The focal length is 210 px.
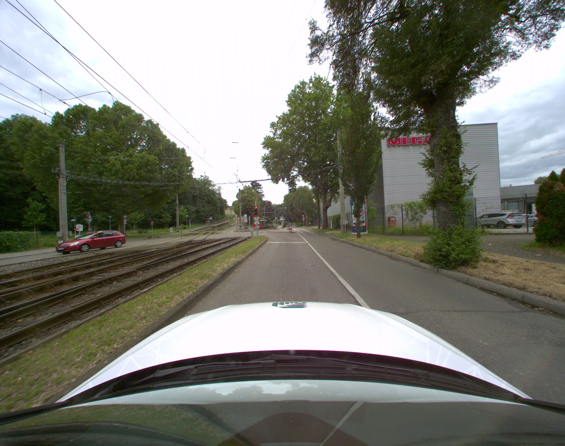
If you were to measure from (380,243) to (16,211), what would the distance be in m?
59.2

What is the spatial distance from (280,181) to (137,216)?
143 ft

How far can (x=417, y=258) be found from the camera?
7.30 meters

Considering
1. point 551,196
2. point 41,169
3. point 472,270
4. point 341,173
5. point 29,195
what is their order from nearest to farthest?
point 472,270 → point 551,196 → point 341,173 → point 41,169 → point 29,195

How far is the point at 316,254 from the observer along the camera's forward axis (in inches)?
397

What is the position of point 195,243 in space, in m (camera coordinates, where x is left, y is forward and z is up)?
(8.78, 20.44, -2.08)

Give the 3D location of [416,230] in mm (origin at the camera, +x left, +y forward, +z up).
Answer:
(-10589, 17272, -666)

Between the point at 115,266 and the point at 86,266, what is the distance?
141cm

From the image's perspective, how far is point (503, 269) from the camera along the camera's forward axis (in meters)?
5.11

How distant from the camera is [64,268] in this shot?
862 centimetres

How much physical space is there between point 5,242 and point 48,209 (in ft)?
120

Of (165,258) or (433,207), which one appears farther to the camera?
(165,258)

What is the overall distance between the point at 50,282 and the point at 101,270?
219cm

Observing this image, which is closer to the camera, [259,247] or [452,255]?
[452,255]

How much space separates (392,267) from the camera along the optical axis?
708cm

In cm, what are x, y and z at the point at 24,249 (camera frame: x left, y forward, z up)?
(2300, 1853, -236)

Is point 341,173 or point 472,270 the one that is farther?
point 341,173

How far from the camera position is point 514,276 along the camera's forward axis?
466 cm

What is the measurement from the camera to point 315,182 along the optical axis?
32998 mm

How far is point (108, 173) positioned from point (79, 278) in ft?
98.7

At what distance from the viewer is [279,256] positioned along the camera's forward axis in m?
9.59

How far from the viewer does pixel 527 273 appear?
15.3 feet

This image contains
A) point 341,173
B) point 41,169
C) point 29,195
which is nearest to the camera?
point 341,173
